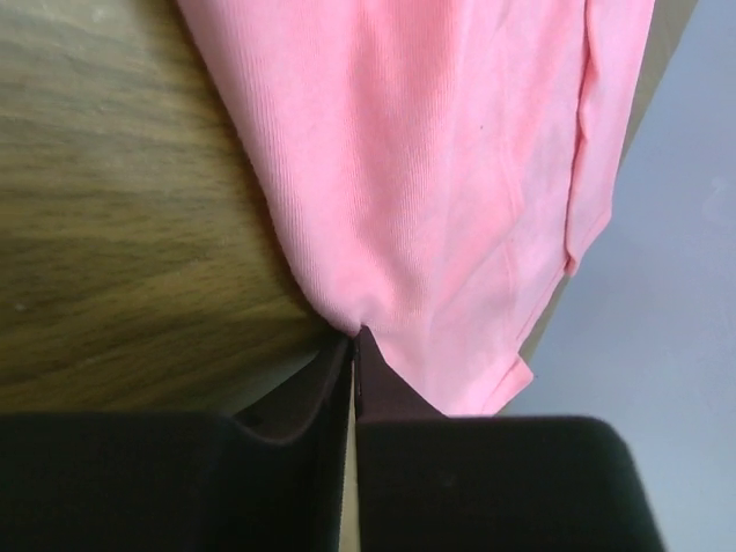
(1) What's the range from the camera to pixel (685, 144)?
(a) 43 centimeters (b) 21 centimeters
Solution: (a)
(2) Estimate the camera's range to pixel (605, 365).
(a) 50 centimeters (b) 105 centimeters (c) 223 centimeters
Solution: (a)
(3) What's the length of the vector from pixel (677, 93) to pixel (197, 230)?
(a) 109 centimeters (b) 239 centimeters (c) 50 centimeters
Solution: (c)
(4) Tell me the distance from the camera to pixel (197, 230).
(a) 18 centimeters (b) 36 centimeters (c) 4 centimeters (d) 9 centimeters
Solution: (d)
(5) How far off is pixel (677, 93) from whoever took this picture?
(a) 74 centimeters (b) 24 centimeters (c) 42 centimeters
Solution: (c)
(6) Pixel (286, 264) — depth?
(a) 21 centimeters (b) 39 centimeters (c) 12 centimeters
Solution: (c)
